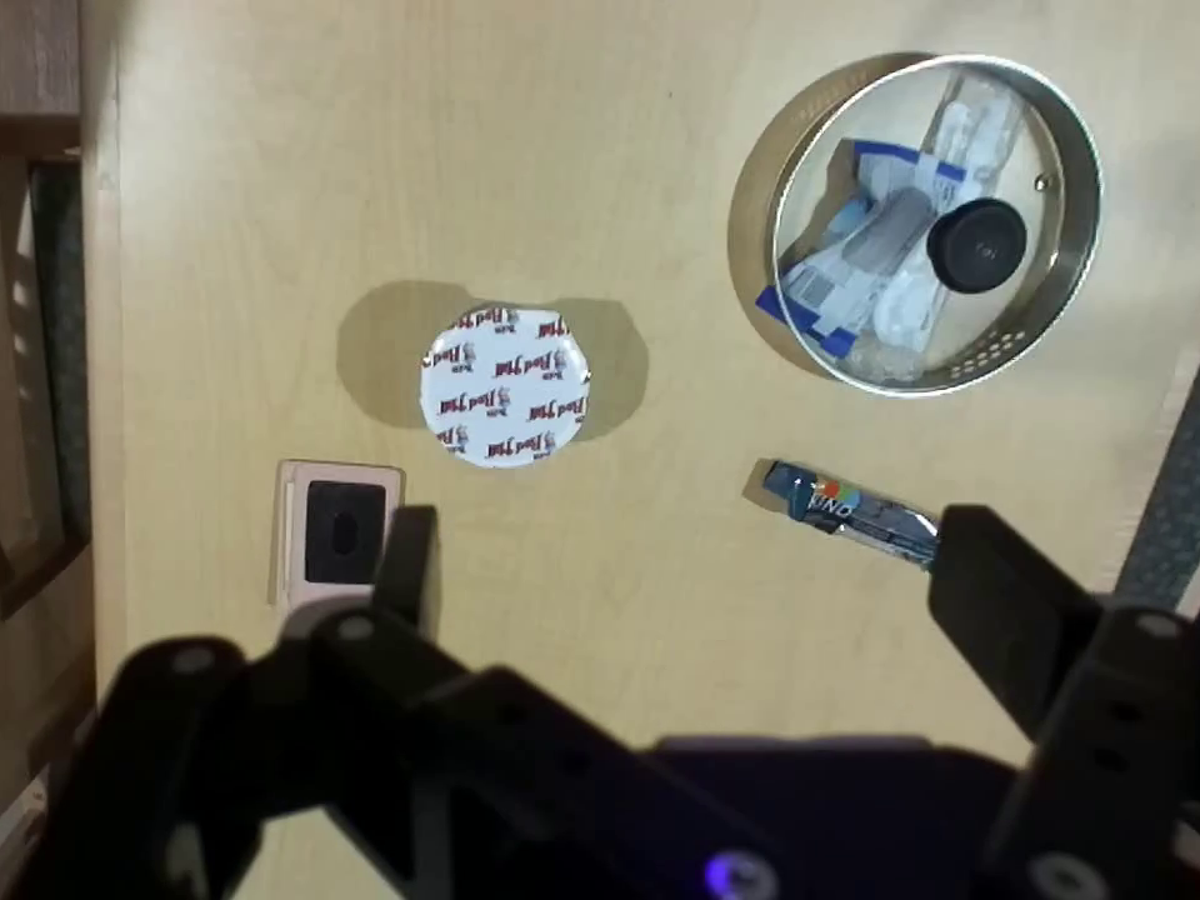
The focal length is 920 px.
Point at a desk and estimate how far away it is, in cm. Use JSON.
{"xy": [265, 186], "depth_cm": 55.8}
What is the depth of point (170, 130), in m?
0.55
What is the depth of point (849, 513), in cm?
64.2
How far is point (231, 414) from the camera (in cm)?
60.1
